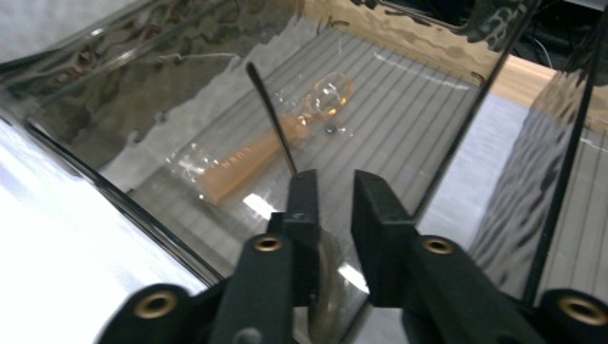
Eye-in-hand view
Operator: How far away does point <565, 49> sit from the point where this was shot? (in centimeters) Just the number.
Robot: 133
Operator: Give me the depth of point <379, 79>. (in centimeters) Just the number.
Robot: 25
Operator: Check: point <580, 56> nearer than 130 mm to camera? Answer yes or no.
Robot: No.
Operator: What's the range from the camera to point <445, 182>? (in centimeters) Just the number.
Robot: 20
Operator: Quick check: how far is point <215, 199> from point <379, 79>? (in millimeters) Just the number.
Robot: 162
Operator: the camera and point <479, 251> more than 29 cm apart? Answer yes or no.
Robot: No.
